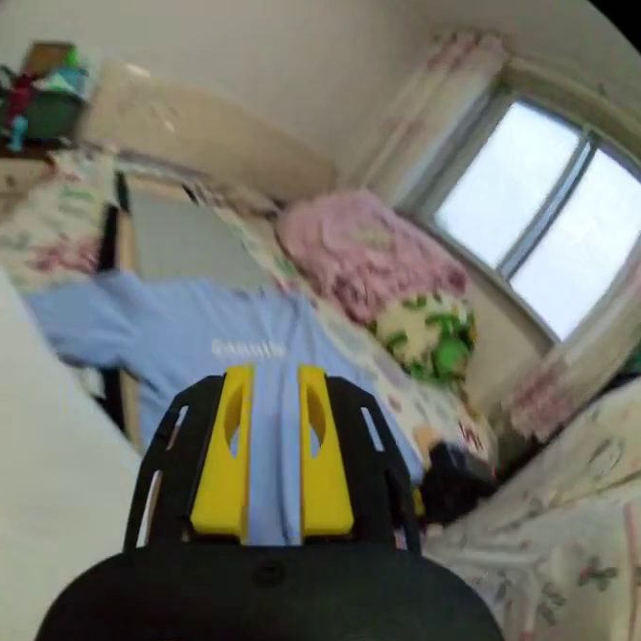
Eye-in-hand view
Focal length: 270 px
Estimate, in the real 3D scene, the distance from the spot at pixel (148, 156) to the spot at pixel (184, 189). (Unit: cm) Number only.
60
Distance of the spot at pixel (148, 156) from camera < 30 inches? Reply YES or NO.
NO.
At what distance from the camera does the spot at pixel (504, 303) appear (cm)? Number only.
156
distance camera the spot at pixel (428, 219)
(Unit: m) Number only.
2.17
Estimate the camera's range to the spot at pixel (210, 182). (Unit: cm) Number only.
171
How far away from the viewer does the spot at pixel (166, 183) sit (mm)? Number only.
1398
